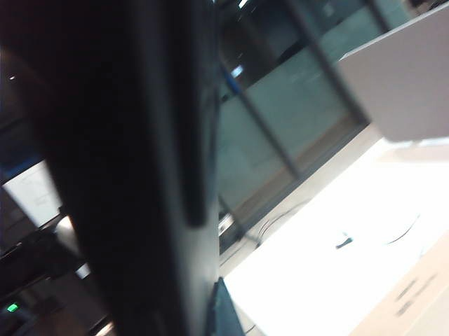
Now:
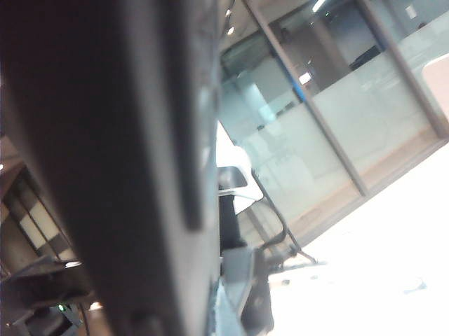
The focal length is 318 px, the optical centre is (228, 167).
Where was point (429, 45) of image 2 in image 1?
[345, 40]
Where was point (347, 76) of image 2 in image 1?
[275, 69]
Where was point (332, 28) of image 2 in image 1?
[260, 23]
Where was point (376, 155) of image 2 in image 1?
[306, 142]
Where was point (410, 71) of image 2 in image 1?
[330, 64]
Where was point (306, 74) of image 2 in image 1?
[238, 68]
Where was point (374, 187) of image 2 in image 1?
[307, 171]
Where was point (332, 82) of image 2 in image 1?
[263, 75]
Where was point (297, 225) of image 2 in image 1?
[240, 210]
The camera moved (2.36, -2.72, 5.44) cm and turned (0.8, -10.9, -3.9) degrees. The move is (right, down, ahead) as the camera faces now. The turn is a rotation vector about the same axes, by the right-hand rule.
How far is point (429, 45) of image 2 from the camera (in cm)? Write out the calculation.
Same point in image 1: (345, 40)
Lens distortion: small
With the camera's turn undone = (345, 40) rotated by (-0.8, 10.9, 3.9) degrees = (428, 44)
Shift in x = 428 - 429 = -1 px, too small to triangulate
Estimated depth: about 329.9 cm
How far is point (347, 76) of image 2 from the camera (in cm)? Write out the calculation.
Same point in image 1: (275, 69)
Lens distortion: small
With the camera's turn undone = (275, 69) rotated by (-0.8, 10.9, 3.9) degrees = (346, 75)
Shift in x = 346 - 347 = -1 px, too small to triangulate
Estimated depth: about 333.8 cm
